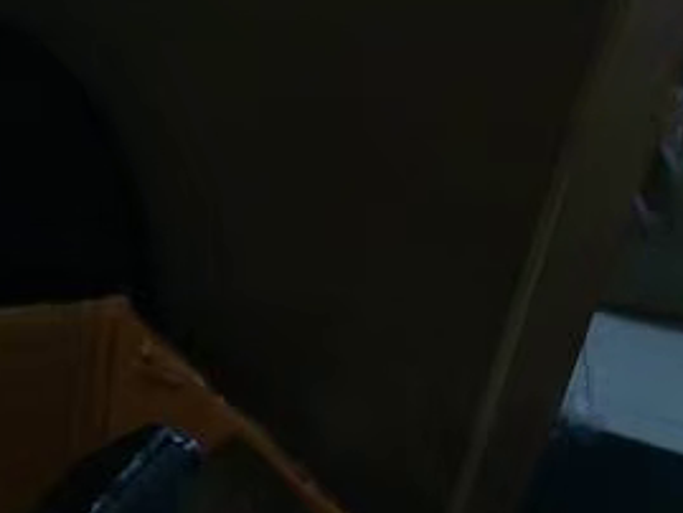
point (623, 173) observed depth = 738 millimeters
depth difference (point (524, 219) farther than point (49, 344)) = 113 millimeters
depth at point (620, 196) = 746 millimeters
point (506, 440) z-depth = 833 millimeters
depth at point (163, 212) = 816 millimeters
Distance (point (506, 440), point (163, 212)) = 330 millimeters
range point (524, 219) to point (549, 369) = 126 millimeters
